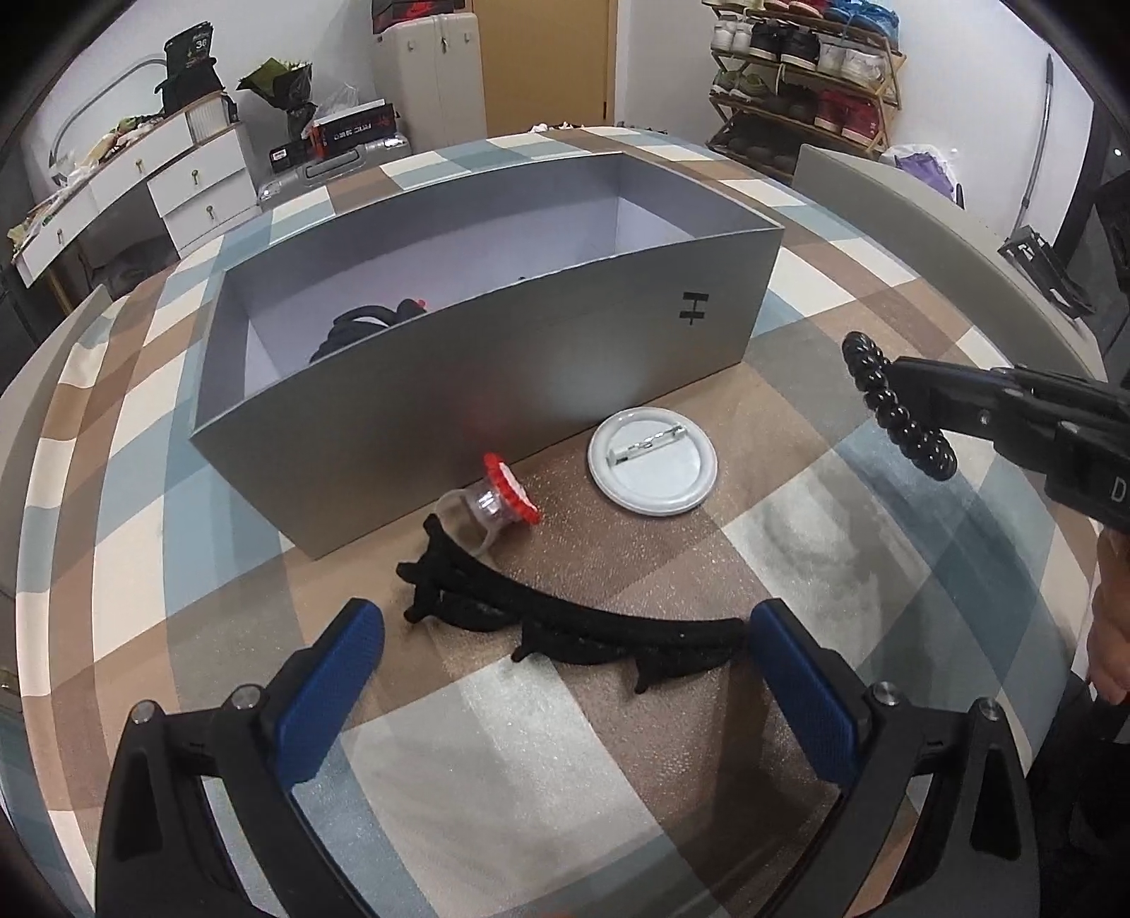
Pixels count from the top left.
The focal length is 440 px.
Q: With a dark bar growing down from the image's top, would the white round badge stay uncovered longer than the black toothed hair clip?
Options: yes | no
A: no
Q: Scanning this photo from bottom to top, which of the white round badge or the black toothed hair clip do you reach last?
Options: the black toothed hair clip | the white round badge
A: the white round badge
